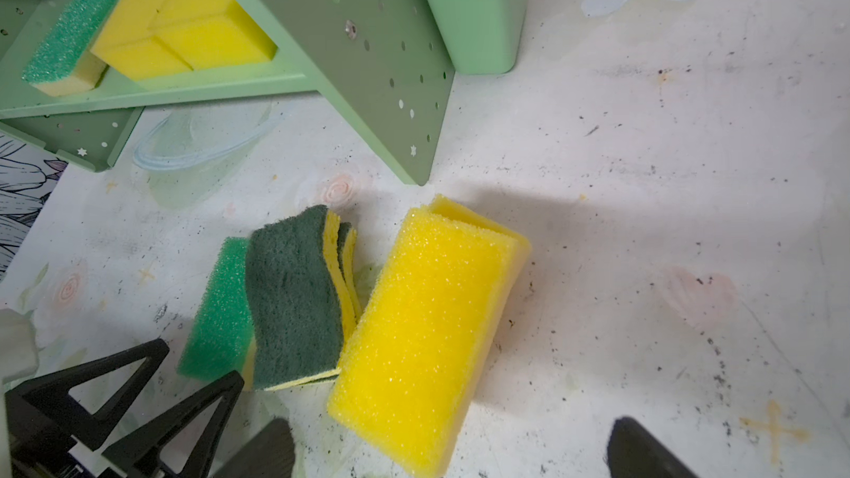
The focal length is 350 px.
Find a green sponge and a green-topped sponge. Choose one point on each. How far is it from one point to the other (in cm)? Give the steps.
Green sponge: at (297, 290), depth ~ 24.3 cm
Green-topped sponge: at (65, 70), depth ~ 27.2 cm
Difference across the image ~ 24.5 cm
Depth difference = 27.2 - 24.3 = 2.9 cm
Straight-line distance = sqrt(difference across the image**2 + depth difference**2) = sqrt(24.5**2 + 2.9**2) = 24.7 cm
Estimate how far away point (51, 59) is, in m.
0.284
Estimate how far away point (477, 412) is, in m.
0.224
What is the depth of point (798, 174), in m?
0.210
